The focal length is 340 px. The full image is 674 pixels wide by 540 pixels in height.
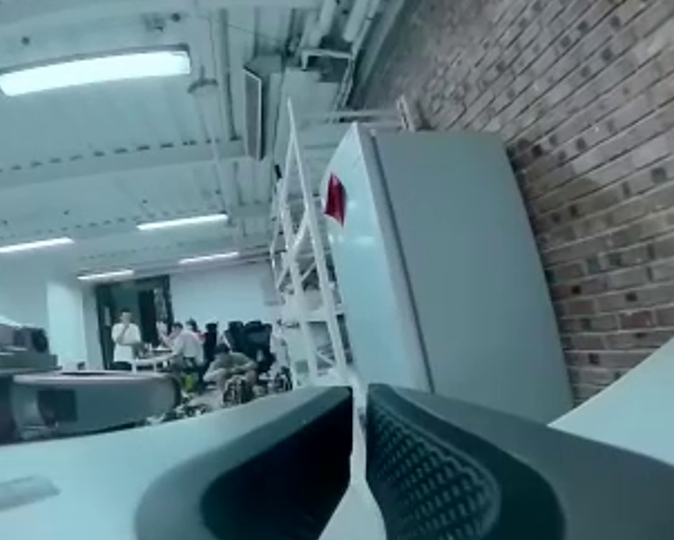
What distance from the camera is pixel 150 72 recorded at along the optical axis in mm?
1572

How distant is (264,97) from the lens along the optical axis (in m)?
2.304

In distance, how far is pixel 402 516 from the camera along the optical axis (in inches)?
3.52

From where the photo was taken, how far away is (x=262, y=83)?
213.7cm

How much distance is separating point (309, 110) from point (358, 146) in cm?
181.4

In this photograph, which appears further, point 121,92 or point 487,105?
point 121,92

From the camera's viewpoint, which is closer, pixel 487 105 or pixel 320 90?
pixel 487 105

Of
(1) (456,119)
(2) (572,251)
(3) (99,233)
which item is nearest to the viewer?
(2) (572,251)

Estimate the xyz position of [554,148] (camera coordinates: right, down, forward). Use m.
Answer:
(0.704, -0.379, 0.916)

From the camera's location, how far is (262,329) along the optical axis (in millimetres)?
4829

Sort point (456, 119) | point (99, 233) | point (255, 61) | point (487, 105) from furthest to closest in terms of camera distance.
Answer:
point (99, 233) → point (255, 61) → point (456, 119) → point (487, 105)

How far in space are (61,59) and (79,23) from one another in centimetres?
45.5

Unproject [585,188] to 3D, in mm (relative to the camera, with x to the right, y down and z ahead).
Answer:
(749, -228, 844)

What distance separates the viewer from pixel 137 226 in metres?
3.881

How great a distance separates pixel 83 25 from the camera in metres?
1.511

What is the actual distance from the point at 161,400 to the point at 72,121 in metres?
3.358

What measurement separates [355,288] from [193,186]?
327.2cm

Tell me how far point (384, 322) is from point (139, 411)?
800 mm

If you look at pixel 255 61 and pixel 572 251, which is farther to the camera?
pixel 255 61

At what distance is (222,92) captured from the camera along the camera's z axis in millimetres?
2498

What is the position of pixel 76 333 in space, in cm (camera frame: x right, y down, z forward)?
(-386.2, 104.1, 438.8)

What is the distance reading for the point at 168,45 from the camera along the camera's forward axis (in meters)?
1.479

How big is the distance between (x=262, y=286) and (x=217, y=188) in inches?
68.10
